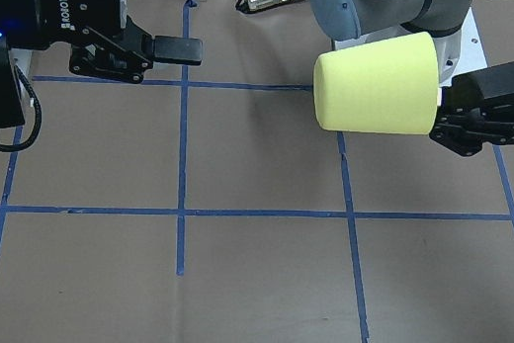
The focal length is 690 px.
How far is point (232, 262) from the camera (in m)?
0.932
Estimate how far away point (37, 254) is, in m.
0.928
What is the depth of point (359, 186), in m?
1.003
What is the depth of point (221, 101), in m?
1.079
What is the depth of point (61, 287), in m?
0.904
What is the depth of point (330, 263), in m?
0.942
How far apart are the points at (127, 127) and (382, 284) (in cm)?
44.4
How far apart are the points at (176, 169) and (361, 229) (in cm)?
28.0
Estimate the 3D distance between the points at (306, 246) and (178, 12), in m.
0.497
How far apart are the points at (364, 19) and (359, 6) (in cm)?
2.3
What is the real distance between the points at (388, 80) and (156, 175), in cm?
53.9
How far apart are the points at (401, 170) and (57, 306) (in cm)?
53.5
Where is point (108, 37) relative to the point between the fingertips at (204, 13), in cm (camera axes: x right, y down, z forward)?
-7.2, 1.6, 0.5
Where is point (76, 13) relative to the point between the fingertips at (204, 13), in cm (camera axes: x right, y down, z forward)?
-8.9, 1.0, -2.7
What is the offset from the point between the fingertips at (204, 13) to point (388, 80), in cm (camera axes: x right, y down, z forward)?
13.6, 5.1, -0.5
